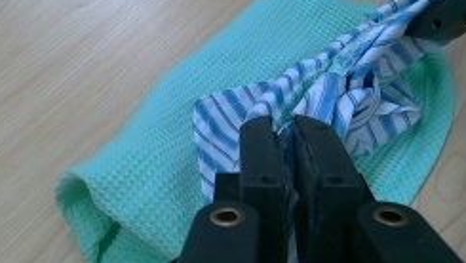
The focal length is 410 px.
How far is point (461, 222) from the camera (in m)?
0.164
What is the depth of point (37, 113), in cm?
21.2
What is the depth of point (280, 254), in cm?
8.0
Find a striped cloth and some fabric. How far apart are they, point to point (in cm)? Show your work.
Striped cloth: at (345, 88), depth ≈ 15.5 cm
Fabric: at (128, 197), depth ≈ 16.2 cm
Difference in the image plane ≈ 9.3 cm
Depth difference = 16.2 - 15.5 = 0.7 cm
Distance = √(difference in the image plane² + depth difference²) = √(9.3² + 0.7²) = 9.3 cm
